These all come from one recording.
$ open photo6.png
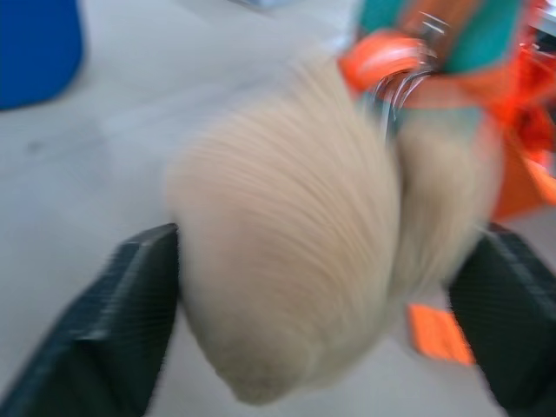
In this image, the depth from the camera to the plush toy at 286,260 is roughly 6.3 cm.
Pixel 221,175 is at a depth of 7.1 cm.
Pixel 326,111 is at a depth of 7.4 cm.
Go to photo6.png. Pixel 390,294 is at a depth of 6.8 cm.
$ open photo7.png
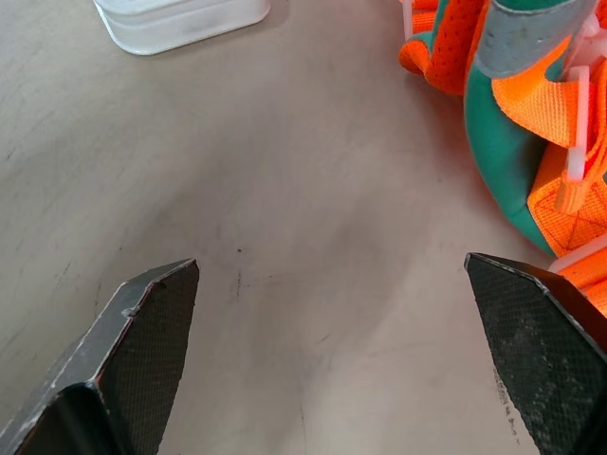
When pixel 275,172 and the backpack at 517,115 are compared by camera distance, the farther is pixel 275,172.
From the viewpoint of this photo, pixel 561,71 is 12.0 cm away.
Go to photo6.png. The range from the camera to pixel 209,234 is 7.1 cm.
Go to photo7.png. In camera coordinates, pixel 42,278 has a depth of 12.9 cm.
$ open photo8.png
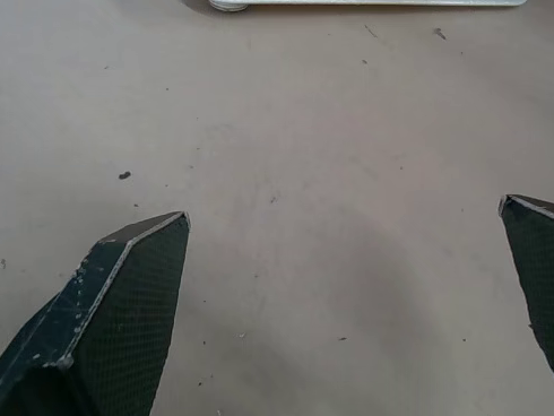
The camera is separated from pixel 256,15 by 20.0 cm.
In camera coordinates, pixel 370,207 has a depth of 15.1 cm.
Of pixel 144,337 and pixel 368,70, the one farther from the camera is pixel 368,70.
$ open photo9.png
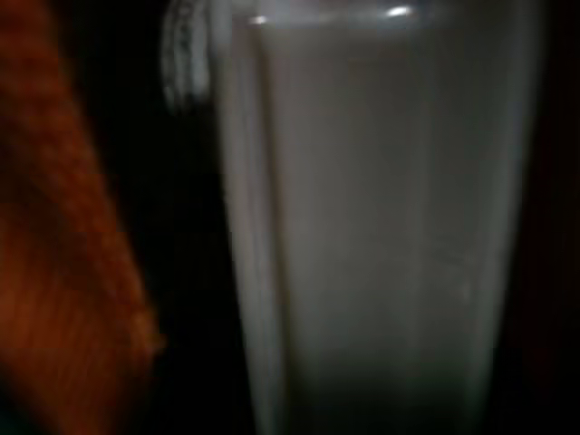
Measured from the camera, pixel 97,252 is 8.1 cm away.
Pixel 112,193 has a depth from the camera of 8.0 cm.
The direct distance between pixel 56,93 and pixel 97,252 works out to 3.5 cm.
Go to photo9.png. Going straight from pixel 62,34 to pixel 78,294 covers 5.5 cm.
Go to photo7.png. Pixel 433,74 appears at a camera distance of 15.3 cm.
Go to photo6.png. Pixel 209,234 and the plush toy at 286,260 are 1.8 cm apart.
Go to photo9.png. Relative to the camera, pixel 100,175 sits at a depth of 7.9 cm.
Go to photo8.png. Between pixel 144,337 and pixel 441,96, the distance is 16.3 cm.
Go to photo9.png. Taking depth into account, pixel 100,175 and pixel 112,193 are 0.5 cm apart.
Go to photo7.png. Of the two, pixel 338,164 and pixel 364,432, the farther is pixel 338,164.
